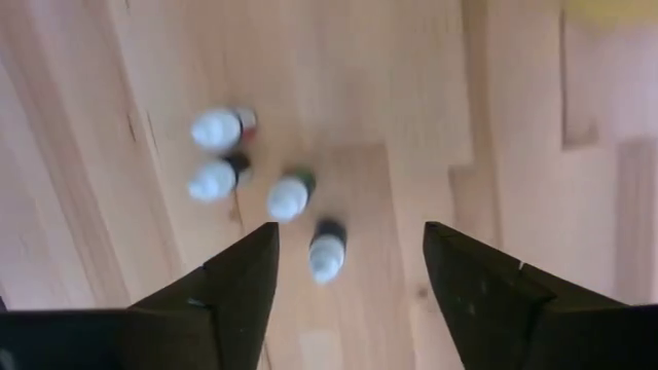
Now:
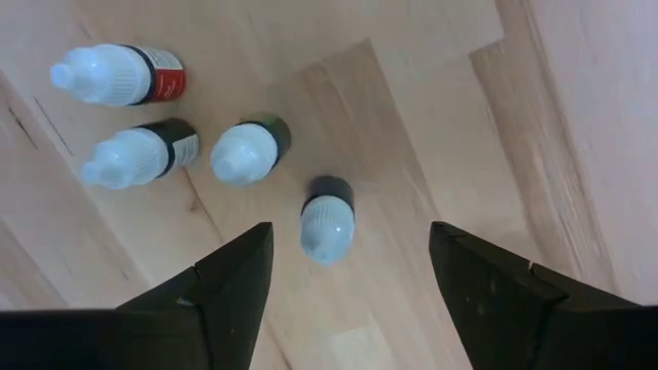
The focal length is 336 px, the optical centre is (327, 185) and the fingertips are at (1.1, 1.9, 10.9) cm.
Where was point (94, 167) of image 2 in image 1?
[195, 186]
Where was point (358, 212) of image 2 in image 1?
[347, 250]
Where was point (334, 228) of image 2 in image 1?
[331, 259]
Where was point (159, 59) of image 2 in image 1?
[246, 118]
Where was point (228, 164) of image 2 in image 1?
[279, 207]
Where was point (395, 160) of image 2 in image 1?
[381, 221]
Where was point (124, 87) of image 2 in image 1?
[227, 141]
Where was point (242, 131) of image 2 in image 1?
[292, 186]
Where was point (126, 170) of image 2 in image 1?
[213, 191]
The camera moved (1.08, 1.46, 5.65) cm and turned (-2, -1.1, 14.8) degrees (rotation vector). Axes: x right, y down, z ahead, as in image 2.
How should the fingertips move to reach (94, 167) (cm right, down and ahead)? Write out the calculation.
In image 1: (195, 186)
Lens distortion: small
Without the rotation = (195, 186) rotated by (2, 1.1, -14.8) degrees = (206, 207)
Disparity in x = 206 − 94 = 112 px
Pixels from centre = 206 − 327 = -121 px
Depth = (focal length × move right − pixels from centre × move ahead) / disparity = (336 × 1.08 − (-121) × 5.65) / 112 = (362.88 − (-683.65)) / 112 = 1046.53 / 112 = 9.3 cm
Right of the camera = (x − centre x) × depth / focal length = (94 − 327) × 9.3 / 336 = -6.4 cm
Down from the camera = (y − centre y) × depth / focal length = (167 − 185) × 9.3 / 336 = -0.5 cm
Offset = (right, down, depth) − fingertips = (-6.4, -0.5, 9.3) − (1.1, 1.9, 10.9) = (-7.5, -2.4, -1.6) cm
Between the fingers? no
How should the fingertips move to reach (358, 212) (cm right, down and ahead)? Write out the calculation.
In image 1: (347, 250)
Lens distortion: small
Without the rotation = (347, 250) rotated by (2, 1.1, -14.8) degrees = (368, 230)
Disparity in y = 230 − 212 = 18 px
Pixels from centre = 230 − 185 = 45 px
Depth = (focal length × move down − pixels from centre × move ahead) / disparity = (336 × 1.46 − 45 × 5.65) / 18 = (490.56 − 254.25) / 18 = 236.31 / 18 = 13.1 cm
Right of the camera = (x − centre x) × depth / focal length = (358 − 327) × 13.1 / 336 = 1.2 cm
Down from the camera = (y − centre y) × depth / focal length = (212 − 185) × 13.1 / 336 = 1.1 cm
Offset = (right, down, depth) − fingertips = (1.2, 1.1, 13.1) − (1.1, 1.9, 10.9) = (0.1, -0.8, 2.2) cm
Between the fingers? no
